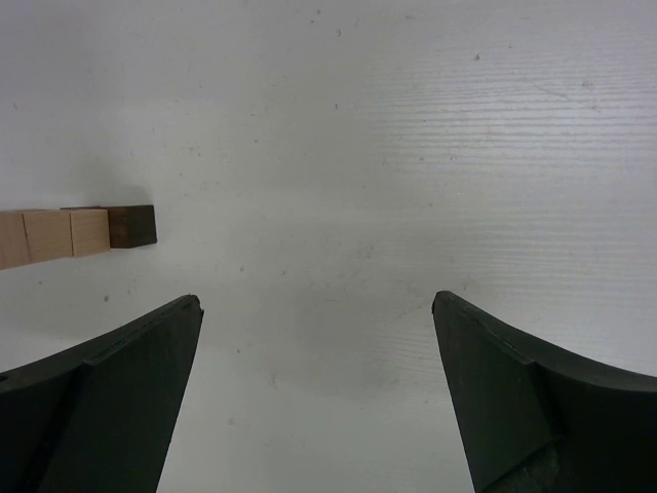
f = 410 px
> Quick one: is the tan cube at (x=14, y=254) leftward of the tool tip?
yes
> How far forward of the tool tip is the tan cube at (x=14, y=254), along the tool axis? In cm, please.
Still 6 centimeters.
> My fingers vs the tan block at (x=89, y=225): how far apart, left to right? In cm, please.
Something like 15 centimeters left.
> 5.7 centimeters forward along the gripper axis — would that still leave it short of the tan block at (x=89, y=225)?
yes
